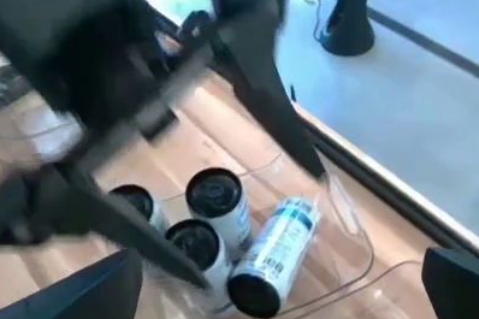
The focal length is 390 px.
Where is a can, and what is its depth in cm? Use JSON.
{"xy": [260, 284], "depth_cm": 36.2}
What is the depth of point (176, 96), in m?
0.18
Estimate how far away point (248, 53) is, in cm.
17.0
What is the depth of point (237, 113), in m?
0.62
